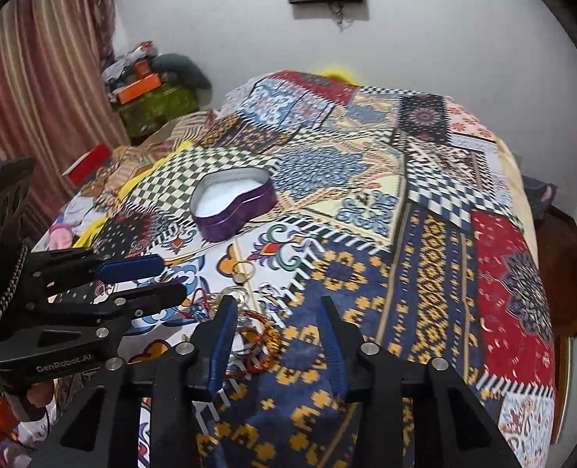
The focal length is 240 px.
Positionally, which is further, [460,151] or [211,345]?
[460,151]

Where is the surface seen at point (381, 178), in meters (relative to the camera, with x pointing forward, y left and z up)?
(0.240, -0.099, 0.059)

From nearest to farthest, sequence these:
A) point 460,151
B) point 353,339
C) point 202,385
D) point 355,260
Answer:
1. point 202,385
2. point 353,339
3. point 355,260
4. point 460,151

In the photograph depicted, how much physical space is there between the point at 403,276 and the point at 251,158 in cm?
27.9

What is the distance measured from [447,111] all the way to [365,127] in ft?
0.887

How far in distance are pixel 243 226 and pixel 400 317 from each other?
18.4cm

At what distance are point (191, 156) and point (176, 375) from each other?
396 millimetres

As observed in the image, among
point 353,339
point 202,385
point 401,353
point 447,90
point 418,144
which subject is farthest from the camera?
point 447,90

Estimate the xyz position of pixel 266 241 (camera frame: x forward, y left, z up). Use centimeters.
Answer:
(19.8, 1.8, -0.6)

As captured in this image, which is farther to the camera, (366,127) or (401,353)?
(366,127)

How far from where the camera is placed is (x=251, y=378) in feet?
0.377

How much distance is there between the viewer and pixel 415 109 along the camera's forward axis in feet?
1.787

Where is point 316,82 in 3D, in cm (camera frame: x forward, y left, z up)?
(63.2, -9.4, 46.7)

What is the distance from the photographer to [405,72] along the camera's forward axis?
95.8 centimetres

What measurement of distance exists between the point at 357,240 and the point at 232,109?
52.3 centimetres

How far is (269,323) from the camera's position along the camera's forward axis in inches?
5.71

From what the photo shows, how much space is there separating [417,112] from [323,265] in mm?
606

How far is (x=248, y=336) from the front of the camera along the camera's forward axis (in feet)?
0.458

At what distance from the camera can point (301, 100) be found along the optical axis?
541 mm

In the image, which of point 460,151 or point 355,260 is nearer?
point 355,260

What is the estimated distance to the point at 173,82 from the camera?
1256mm

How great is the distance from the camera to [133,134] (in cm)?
142.7

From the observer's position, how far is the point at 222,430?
8.5 cm
